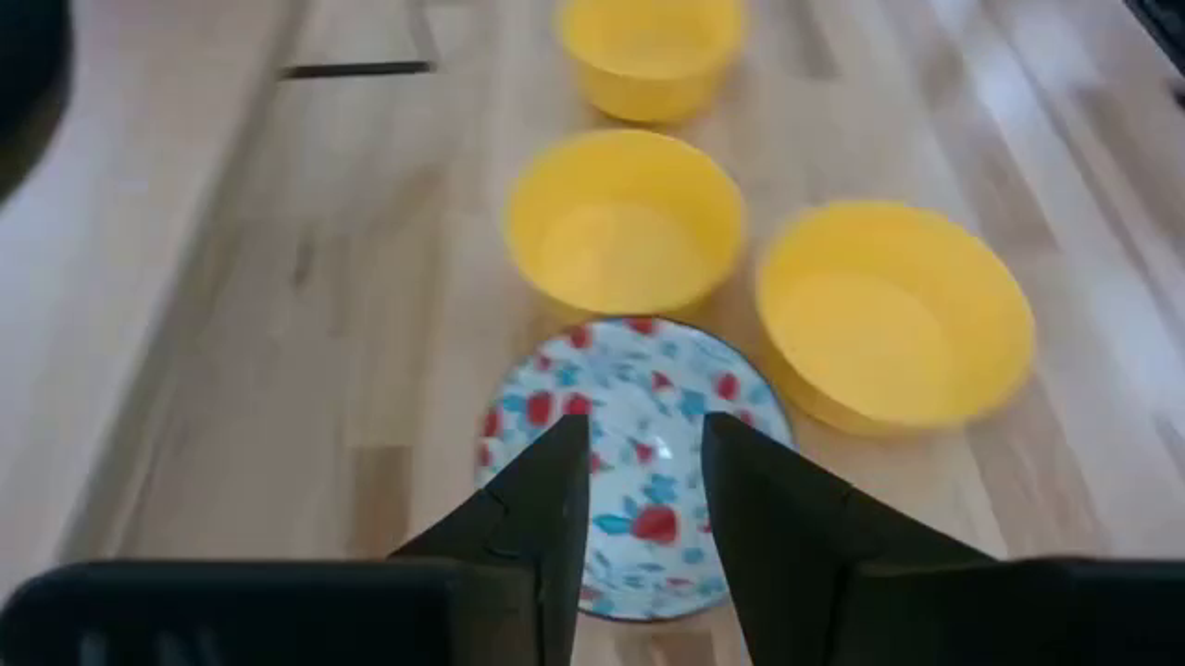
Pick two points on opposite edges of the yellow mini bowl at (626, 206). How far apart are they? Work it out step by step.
Physical span ≈ 11.9 cm
Edges: (508, 222), (743, 222)
Span in the image = 743 - 508 = 235 px
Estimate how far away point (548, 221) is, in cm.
33.8
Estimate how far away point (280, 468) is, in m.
0.283
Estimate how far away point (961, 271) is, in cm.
29.0
